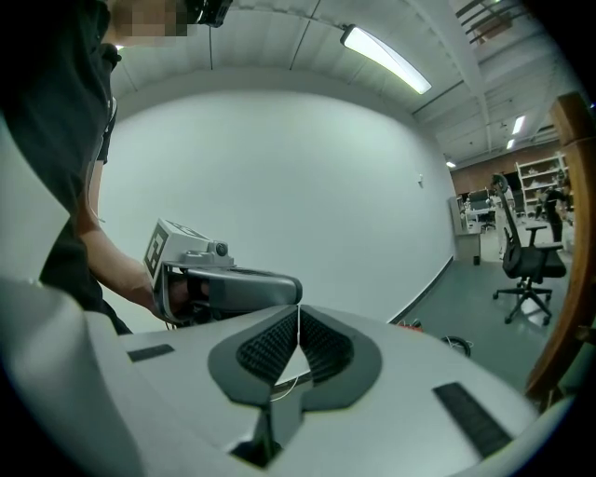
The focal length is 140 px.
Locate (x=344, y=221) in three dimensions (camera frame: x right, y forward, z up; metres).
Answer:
(0.307, 0.894, 0.104)

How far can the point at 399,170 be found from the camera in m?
1.155

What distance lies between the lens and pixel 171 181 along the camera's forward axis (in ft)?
1.930

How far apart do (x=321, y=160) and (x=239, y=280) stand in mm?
970

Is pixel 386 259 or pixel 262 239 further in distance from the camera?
pixel 386 259

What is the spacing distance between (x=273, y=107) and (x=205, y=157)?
1.998ft

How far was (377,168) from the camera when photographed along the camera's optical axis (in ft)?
3.418

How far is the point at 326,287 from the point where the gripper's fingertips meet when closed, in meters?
0.792

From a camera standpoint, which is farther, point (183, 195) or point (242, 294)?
point (183, 195)

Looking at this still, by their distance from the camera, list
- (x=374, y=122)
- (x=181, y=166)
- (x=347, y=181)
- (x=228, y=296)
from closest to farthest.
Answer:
(x=228, y=296) → (x=181, y=166) → (x=347, y=181) → (x=374, y=122)

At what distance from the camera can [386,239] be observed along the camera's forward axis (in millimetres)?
1013

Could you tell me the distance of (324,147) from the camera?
0.886m

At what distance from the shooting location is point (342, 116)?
97.1 cm

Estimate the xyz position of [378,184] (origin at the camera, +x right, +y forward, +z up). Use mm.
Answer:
(670, 1026, 432)

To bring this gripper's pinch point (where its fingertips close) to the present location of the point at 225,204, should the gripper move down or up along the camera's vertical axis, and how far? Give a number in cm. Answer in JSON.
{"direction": "up", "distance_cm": 22.5}

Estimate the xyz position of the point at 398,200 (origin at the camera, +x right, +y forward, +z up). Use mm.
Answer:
(919, 1099, 331)

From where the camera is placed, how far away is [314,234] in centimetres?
82.4

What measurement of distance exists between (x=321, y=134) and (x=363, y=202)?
593 millimetres

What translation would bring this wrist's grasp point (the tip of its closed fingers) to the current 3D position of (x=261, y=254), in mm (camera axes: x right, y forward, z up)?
(-187, 620, -42)

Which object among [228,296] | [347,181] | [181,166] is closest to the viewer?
[228,296]

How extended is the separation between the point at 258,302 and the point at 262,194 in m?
0.725

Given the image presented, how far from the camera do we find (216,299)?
94 millimetres

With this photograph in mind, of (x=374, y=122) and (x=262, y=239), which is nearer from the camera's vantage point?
(x=262, y=239)

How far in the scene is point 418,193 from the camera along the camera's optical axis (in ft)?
4.092

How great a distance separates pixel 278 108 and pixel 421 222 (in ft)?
5.641

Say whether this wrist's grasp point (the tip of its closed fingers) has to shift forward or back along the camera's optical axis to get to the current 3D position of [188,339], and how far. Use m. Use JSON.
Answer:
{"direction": "back", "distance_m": 0.062}

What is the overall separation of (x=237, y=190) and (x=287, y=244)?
40.3cm
